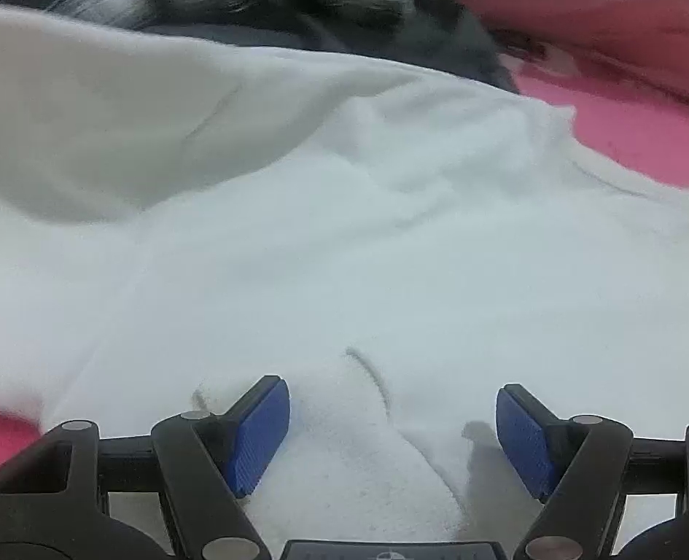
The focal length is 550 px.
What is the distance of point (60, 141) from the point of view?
0.560 ft

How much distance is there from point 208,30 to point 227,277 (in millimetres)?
106

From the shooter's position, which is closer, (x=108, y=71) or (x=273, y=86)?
(x=108, y=71)

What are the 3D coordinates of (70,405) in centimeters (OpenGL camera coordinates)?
(-7.6, -3.4, -13.4)

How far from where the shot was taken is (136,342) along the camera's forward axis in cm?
15.9

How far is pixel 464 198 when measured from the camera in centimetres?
25.4

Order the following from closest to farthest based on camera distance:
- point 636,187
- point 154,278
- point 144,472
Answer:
point 144,472, point 154,278, point 636,187

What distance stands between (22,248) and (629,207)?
1.020ft

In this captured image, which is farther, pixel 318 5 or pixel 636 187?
pixel 636 187

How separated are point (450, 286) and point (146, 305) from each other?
0.115 m

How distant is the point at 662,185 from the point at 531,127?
0.406ft

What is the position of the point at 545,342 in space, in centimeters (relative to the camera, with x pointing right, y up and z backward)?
(7.8, -2.5, -20.2)

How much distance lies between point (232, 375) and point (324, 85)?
0.127m

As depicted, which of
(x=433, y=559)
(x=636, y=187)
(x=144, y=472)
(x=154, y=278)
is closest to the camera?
(x=433, y=559)

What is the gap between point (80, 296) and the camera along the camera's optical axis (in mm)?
167

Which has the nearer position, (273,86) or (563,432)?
(563,432)

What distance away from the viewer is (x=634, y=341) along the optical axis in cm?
21.3

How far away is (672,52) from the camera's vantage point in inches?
16.93

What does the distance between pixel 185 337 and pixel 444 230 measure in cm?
12.5

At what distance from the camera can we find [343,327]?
185mm

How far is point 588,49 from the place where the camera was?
47.6 cm

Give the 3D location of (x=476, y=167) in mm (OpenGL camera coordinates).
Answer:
(64, 55, -259)

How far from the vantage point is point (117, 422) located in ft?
0.435
